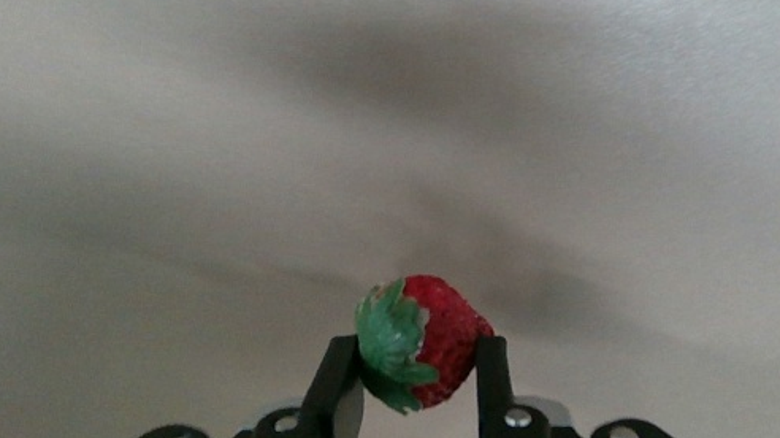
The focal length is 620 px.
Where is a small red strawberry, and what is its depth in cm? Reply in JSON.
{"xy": [417, 327], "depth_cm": 14.7}
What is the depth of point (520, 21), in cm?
18.1
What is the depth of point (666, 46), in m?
0.178
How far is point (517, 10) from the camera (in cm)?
18.0
